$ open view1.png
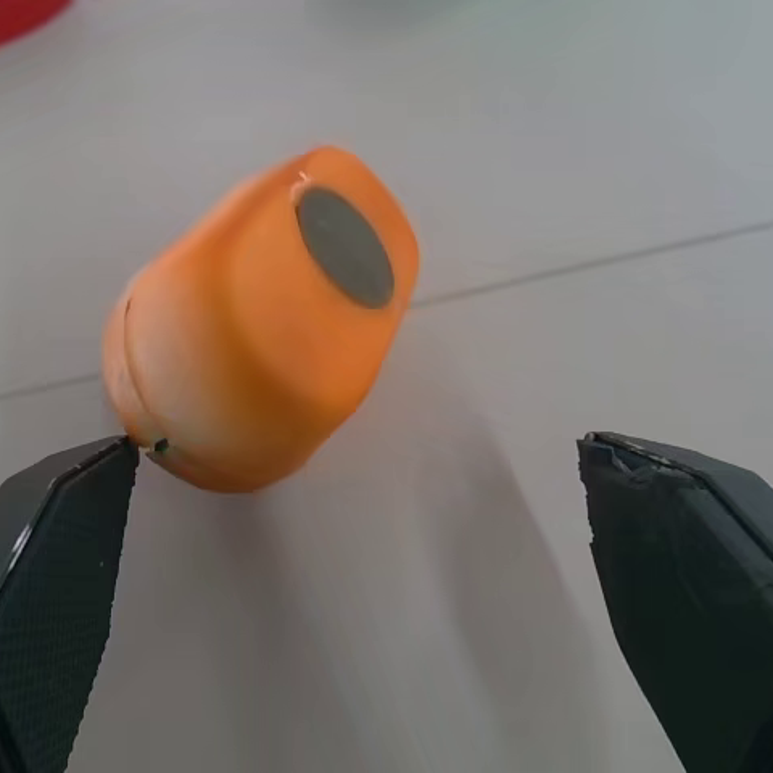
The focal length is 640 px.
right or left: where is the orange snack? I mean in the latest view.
left
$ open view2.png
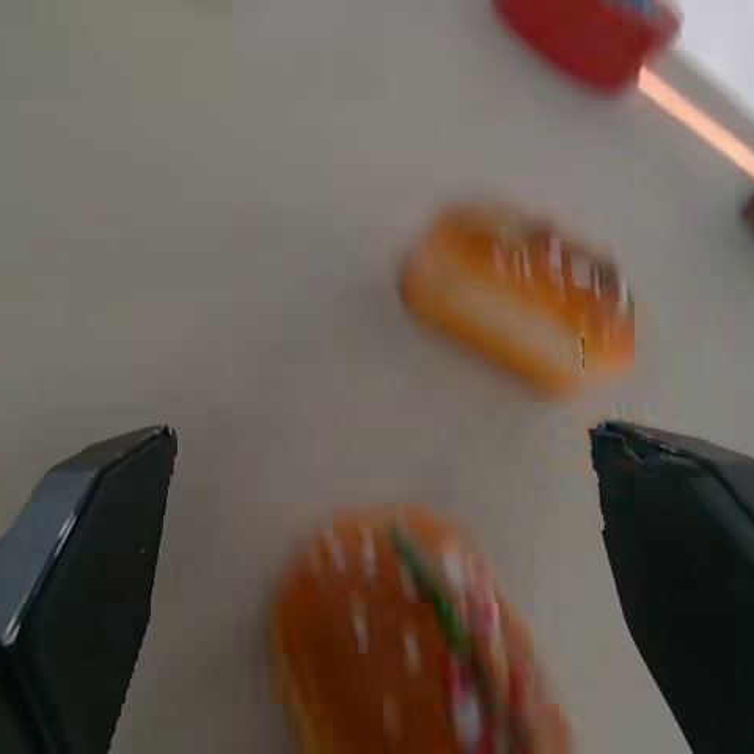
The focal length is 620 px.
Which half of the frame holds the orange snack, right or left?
right
